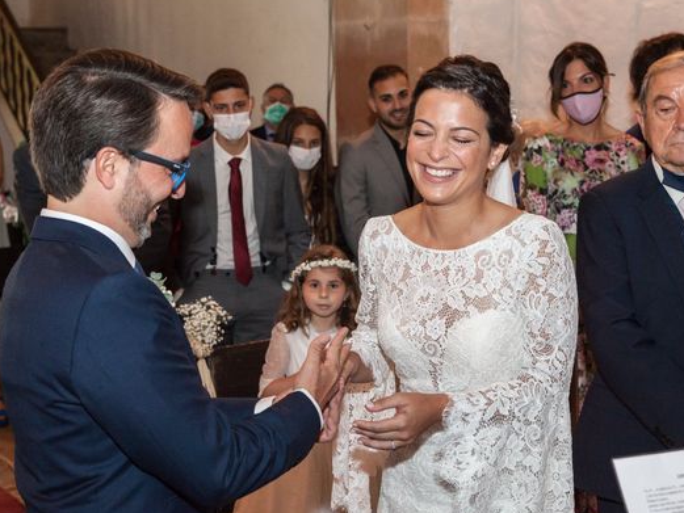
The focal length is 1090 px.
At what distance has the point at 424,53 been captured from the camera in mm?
6999

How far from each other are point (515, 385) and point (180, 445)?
883mm

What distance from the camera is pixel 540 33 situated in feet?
23.4

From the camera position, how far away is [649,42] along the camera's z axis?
540 cm

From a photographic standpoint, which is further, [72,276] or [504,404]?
[504,404]

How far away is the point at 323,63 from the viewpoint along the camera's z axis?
7.91 metres

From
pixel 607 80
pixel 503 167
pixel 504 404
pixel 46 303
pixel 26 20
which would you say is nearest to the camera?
pixel 46 303

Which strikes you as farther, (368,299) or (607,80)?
(607,80)

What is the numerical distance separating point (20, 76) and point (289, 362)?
8.01 m

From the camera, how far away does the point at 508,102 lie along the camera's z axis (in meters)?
2.71

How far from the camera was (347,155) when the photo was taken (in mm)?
5906

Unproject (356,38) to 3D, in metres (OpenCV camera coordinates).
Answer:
(0.10, -1.44, 7.24)

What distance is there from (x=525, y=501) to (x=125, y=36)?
940 cm

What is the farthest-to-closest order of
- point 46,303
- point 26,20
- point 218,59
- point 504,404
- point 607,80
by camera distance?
point 26,20, point 218,59, point 607,80, point 504,404, point 46,303

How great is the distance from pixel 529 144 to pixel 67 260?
3.48m

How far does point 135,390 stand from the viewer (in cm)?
190

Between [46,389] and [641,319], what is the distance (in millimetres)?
1606

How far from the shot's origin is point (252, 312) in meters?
5.61

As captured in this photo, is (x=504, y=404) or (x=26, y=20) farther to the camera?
(x=26, y=20)

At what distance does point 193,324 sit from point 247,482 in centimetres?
238

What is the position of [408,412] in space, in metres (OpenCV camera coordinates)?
(0.14, 0.33, 2.30)

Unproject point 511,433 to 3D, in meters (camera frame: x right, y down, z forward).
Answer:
(0.39, 0.41, 2.49)

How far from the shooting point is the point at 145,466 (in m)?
1.98
